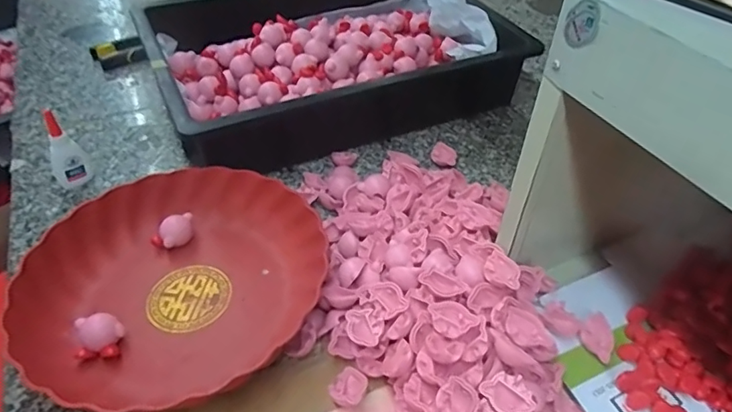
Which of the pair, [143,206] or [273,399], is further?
[143,206]

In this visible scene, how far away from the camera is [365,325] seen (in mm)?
415

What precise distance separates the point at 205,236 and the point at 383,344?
229 millimetres

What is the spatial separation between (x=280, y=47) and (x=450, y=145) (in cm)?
23.3

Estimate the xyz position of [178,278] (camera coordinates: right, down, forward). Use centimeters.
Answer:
(-16.5, 6.4, 48.5)

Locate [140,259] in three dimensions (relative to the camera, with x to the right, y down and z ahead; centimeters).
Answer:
(-20.6, 4.8, 50.2)

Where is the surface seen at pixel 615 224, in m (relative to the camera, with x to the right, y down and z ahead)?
(0.243, 0.018, 0.507)

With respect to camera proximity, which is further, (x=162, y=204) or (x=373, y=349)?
(x=162, y=204)

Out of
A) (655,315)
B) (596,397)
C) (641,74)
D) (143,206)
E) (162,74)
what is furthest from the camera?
(162,74)

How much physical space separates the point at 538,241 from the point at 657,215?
5.73 inches

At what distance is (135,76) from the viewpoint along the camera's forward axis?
28.83 inches

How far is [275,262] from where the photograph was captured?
1.645ft

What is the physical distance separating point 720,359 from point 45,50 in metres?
0.860

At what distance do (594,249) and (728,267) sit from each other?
0.113 m

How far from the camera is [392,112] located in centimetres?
62.4

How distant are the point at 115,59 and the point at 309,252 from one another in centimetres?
45.7

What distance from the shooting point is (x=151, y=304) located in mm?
464

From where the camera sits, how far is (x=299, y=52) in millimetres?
631

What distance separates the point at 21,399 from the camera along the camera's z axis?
0.409 m

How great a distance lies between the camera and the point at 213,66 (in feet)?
2.131

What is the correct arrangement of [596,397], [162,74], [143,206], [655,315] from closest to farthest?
1. [596,397]
2. [655,315]
3. [143,206]
4. [162,74]

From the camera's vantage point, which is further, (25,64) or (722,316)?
(25,64)

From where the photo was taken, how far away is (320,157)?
0.616 m
